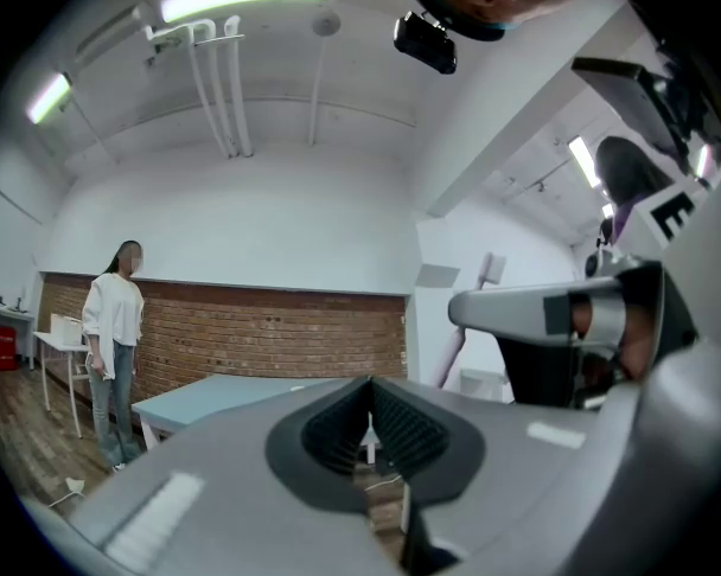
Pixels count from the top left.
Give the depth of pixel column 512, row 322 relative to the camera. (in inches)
About 3.3in from the camera.
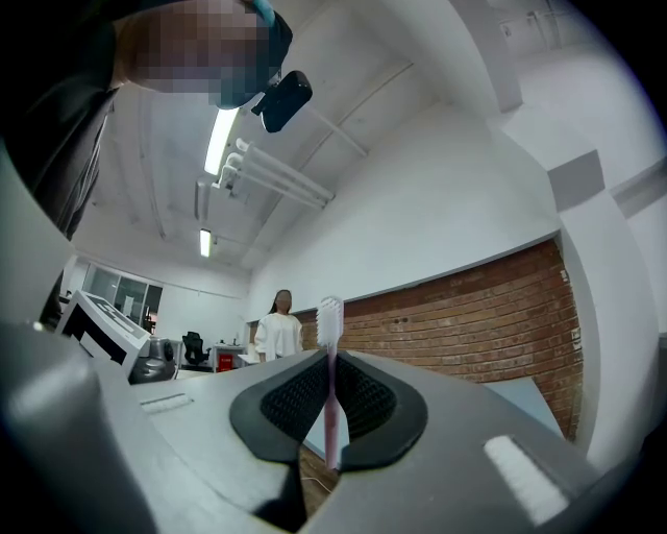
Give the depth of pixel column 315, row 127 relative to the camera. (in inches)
About 56.0in from the camera.
